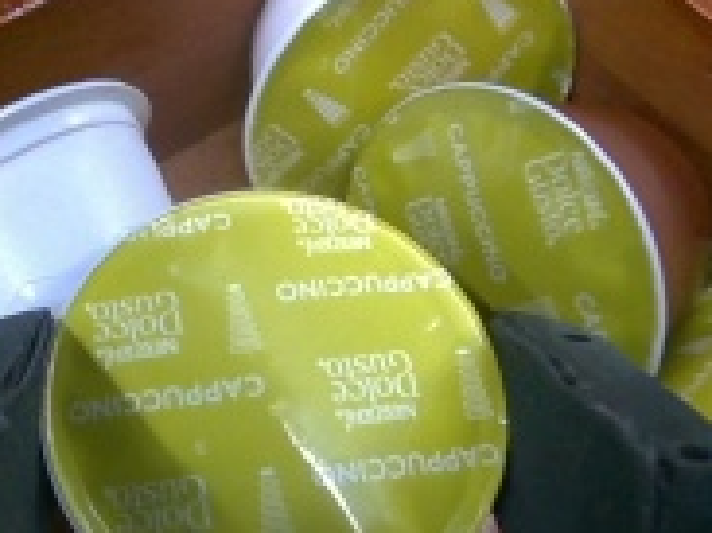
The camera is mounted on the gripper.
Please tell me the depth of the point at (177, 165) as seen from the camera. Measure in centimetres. Approximately 15.9 cm.
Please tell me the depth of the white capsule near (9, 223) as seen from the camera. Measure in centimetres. Approximately 10.2 cm.
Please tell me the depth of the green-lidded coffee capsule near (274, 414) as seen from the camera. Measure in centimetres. Approximately 8.2 cm.
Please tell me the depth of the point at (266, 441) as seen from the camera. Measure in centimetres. Approximately 8.1 cm.
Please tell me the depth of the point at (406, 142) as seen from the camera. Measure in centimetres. Approximately 12.3 cm.
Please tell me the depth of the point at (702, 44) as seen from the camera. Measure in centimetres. Approximately 12.3 cm.
